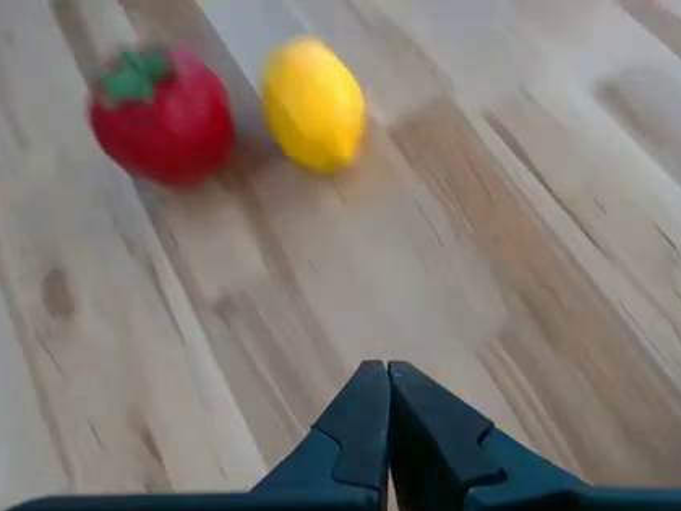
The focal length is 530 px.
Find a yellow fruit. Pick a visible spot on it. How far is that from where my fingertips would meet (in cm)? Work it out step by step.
Where the fingertips would meet: pixel (394, 382), depth ≈ 10.9 cm
Yellow fruit: pixel (313, 106), depth ≈ 23.5 cm
Ahead = object depth - fingertip depth = 23.5 - 10.9 = 12.6 cm
Right of the fingertips ≈ -2.4 cm
Down from the fingertips ≈ -10.2 cm
Total distance = √(ahead² + right² + down²) = √(12.6² + (-2.4)² + (-10.2)²) = 16.4 cm
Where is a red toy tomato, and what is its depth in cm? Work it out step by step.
Location: (159, 104)
Edges: (89, 116), (231, 116)
Span in the image = 231 - 89 = 142 px
True span ≈ 6.4 cm
Depth = focal length · true span / span in the image = 530 · 6.4 / 142 = 23.9 cm
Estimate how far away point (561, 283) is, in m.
0.23
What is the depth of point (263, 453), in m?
0.24
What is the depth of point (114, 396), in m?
0.26
